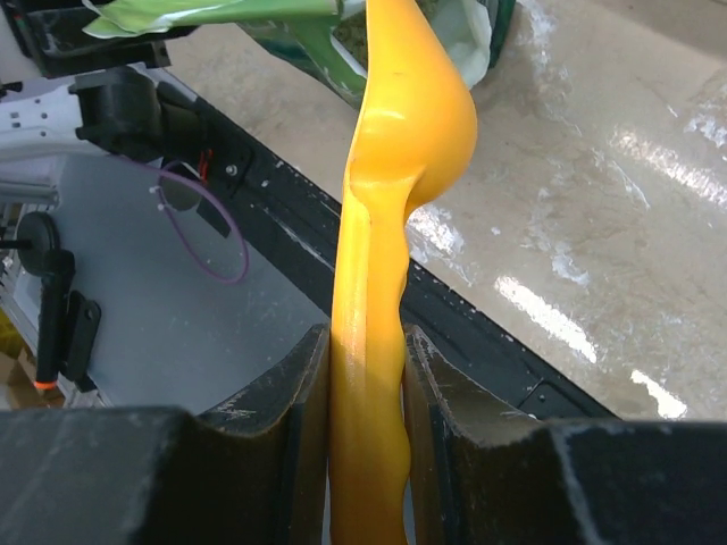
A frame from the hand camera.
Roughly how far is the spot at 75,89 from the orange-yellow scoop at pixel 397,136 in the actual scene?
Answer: Around 46.4 centimeters.
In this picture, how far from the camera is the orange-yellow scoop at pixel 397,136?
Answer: Around 14.5 centimeters.
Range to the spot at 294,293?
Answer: Around 52.9 centimeters.
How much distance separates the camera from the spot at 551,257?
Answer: Around 40.1 centimeters.
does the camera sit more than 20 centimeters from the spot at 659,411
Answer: Yes.
